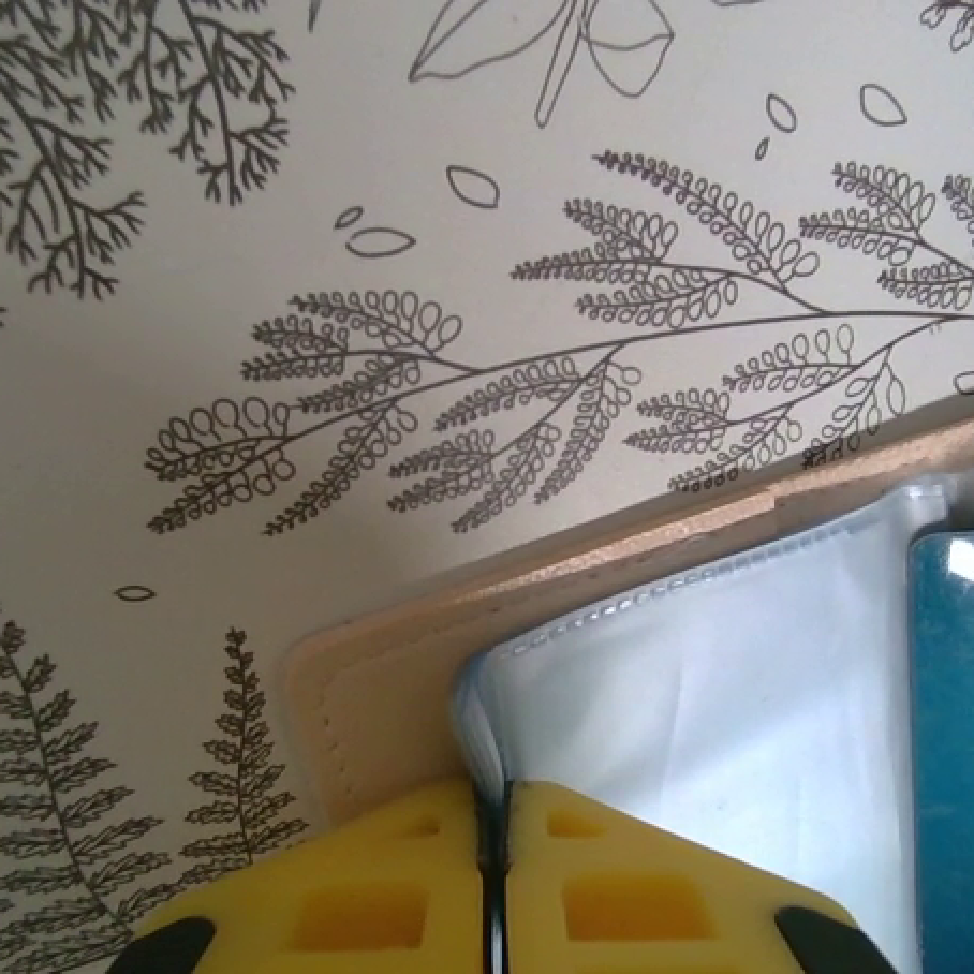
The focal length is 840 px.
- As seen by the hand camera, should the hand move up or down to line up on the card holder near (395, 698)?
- up
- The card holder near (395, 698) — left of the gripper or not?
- yep
